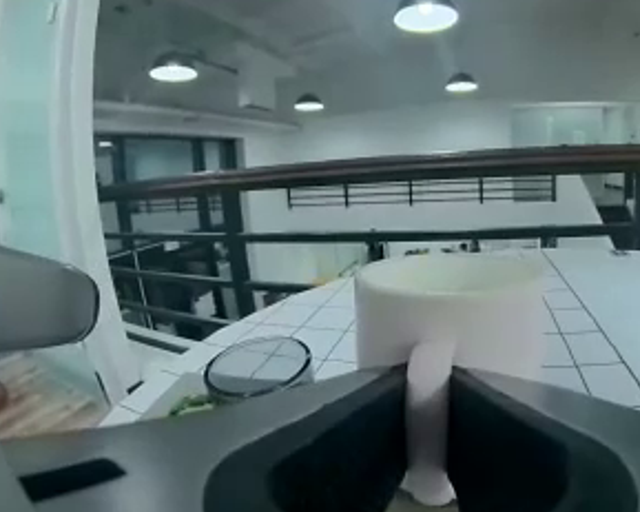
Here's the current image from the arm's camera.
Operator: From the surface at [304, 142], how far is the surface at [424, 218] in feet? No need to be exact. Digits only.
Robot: 8
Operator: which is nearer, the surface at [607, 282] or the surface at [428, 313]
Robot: surface at [428, 313]
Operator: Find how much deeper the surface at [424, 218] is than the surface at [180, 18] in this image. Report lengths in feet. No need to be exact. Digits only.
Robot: 6
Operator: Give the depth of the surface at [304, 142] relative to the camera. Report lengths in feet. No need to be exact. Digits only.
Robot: 20
